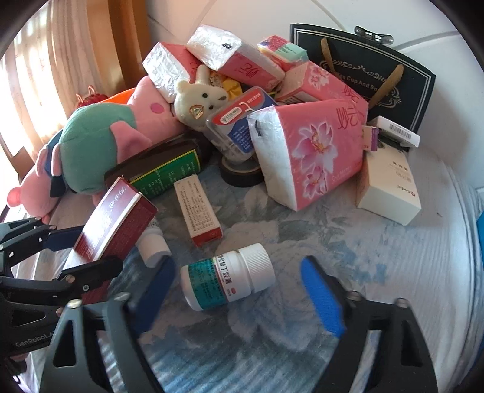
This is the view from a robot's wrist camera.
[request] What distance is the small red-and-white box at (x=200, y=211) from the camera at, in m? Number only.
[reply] 0.158
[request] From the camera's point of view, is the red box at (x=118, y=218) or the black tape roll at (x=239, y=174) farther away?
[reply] black tape roll
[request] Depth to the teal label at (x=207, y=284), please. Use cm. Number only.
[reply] 10.6
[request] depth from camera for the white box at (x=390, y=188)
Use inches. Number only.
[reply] 5.6
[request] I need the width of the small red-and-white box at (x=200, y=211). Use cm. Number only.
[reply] 2.6
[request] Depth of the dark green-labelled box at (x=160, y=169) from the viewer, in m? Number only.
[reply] 0.166
